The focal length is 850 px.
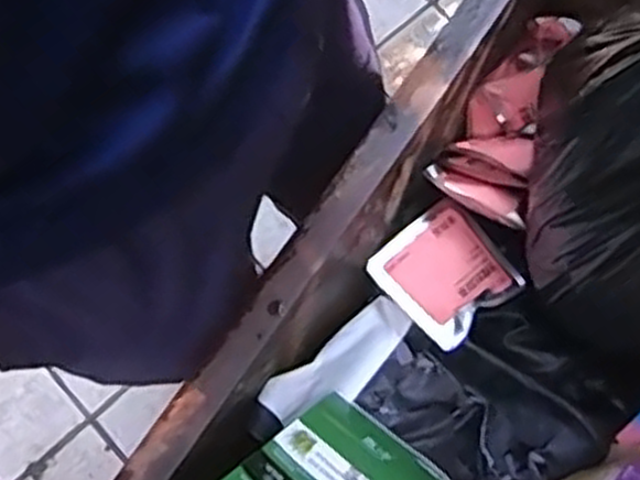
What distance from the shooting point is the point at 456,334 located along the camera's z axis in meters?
0.695

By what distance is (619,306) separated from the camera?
705 mm

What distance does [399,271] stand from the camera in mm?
712

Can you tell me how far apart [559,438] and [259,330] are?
271 mm

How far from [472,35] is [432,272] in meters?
0.198

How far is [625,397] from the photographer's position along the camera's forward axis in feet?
2.229

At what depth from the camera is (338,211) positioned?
0.600m

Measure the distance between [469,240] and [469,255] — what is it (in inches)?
0.53

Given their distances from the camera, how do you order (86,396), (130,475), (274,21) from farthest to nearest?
(86,396) → (130,475) → (274,21)

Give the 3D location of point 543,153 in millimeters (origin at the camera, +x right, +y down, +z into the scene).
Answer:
(148, -57, 552)

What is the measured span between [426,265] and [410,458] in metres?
0.160

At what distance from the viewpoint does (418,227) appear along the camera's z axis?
72.7 centimetres

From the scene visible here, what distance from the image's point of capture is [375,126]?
2.004 ft

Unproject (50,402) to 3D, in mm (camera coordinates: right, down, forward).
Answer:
(-384, 236, 1287)

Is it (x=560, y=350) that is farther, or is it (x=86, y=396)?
(x=86, y=396)

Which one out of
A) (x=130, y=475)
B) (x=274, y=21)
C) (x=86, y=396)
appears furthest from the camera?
(x=86, y=396)

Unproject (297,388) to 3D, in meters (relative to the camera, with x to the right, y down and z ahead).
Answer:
(-0.016, 0.116, 0.669)

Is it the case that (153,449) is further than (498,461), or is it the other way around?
(498,461)

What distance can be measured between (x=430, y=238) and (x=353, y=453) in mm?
193

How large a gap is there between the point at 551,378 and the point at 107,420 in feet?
2.563

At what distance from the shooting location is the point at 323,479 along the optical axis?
0.610 metres

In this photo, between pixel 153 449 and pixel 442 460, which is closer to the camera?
pixel 153 449

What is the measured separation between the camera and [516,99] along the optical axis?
72.1 cm
